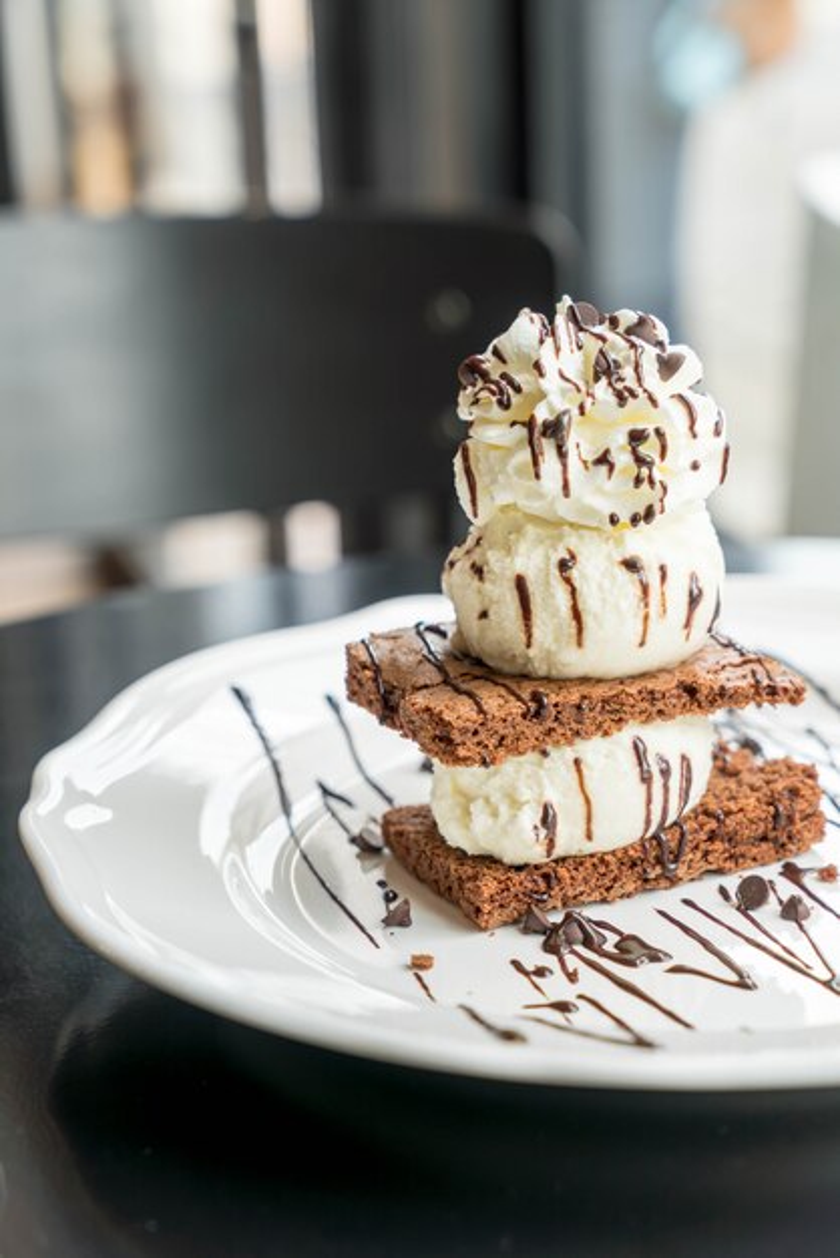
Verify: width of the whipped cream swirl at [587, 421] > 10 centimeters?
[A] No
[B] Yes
A
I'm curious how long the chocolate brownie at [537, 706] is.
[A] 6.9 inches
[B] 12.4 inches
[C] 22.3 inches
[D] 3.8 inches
D
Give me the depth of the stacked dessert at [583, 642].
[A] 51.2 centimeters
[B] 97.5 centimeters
A
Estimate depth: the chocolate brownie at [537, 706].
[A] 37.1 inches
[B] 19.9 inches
B
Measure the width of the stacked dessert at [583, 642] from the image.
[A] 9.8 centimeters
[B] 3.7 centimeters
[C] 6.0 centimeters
A
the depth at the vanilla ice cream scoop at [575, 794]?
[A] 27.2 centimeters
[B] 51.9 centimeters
B
